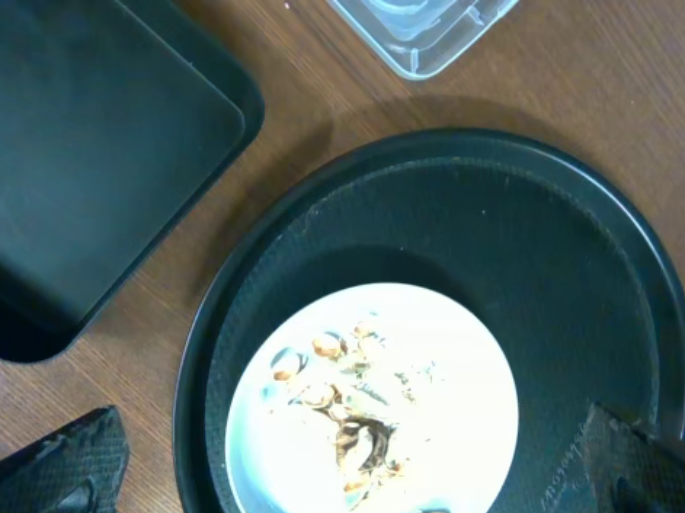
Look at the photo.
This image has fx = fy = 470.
The black tray @ (77, 109): which way does the white plate @ (281, 474) have to move to get there, right or left? left
Ignoring horizontal offset, is the white plate @ (281, 474) down or up from the black tray @ (77, 109) in the frame? down
